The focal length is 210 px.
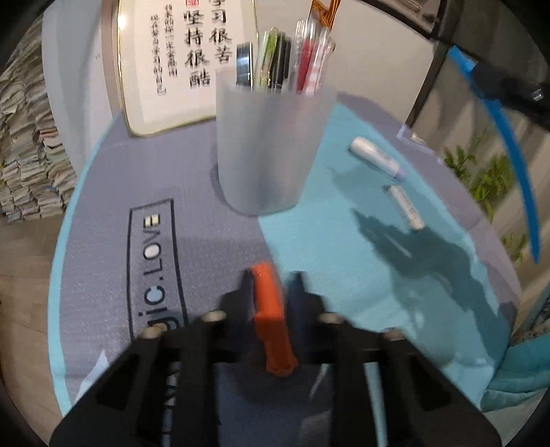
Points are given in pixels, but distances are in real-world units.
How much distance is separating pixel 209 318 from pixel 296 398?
0.068 metres

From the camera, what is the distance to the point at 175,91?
0.195 meters

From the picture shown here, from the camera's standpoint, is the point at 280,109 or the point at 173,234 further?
the point at 173,234

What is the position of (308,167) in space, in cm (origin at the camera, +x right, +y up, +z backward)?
(2.2, 4.0, -14.3)

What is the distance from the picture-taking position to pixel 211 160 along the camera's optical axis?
190 mm

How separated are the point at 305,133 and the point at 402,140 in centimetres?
31.8

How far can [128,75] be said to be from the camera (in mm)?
150

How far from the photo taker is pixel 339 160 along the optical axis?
224 millimetres

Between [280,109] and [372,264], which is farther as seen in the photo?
[372,264]

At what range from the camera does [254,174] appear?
0.412 ft

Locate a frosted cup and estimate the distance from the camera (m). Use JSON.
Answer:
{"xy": [272, 144], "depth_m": 0.109}

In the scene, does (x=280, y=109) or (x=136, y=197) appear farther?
(x=136, y=197)

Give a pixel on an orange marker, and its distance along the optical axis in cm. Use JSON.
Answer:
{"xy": [272, 309], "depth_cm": 10.7}

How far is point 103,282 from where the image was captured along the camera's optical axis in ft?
0.336

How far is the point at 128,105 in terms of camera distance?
0.554 feet

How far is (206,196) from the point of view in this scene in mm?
162

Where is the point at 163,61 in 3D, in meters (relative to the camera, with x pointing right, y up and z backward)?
(-0.134, 0.194, -0.166)

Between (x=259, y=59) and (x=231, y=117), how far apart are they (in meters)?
0.057

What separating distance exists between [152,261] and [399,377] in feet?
0.474

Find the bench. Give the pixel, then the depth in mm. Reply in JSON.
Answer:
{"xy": [144, 165], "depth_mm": 173}
